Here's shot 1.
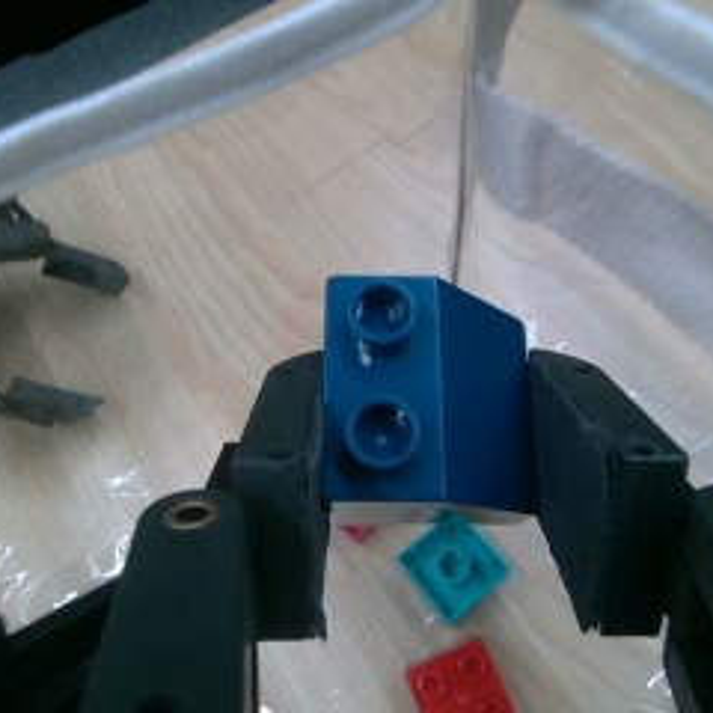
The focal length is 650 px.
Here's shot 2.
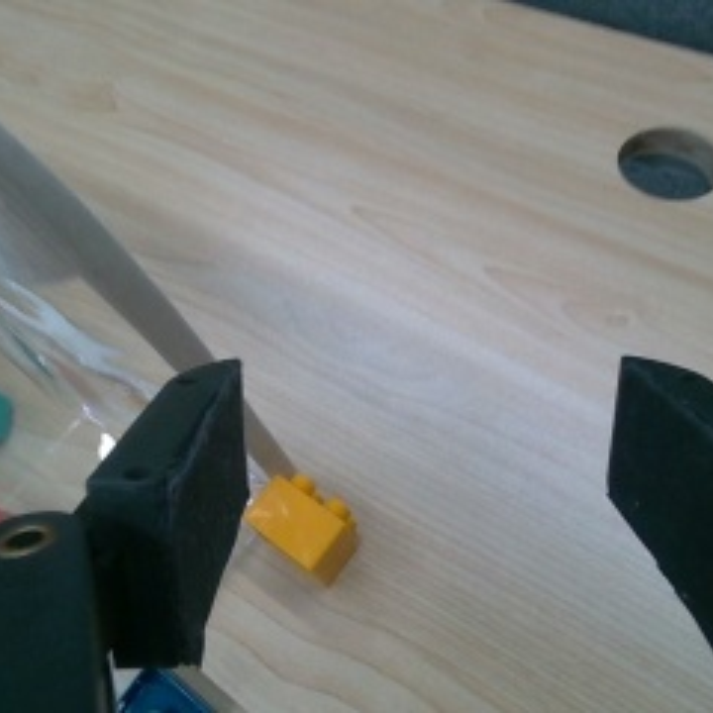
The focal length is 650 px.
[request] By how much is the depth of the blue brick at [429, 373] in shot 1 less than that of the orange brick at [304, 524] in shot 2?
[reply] 4.9 inches
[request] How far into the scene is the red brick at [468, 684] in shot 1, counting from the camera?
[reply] 9.1 inches
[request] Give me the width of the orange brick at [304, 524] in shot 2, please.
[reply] 0.9 inches
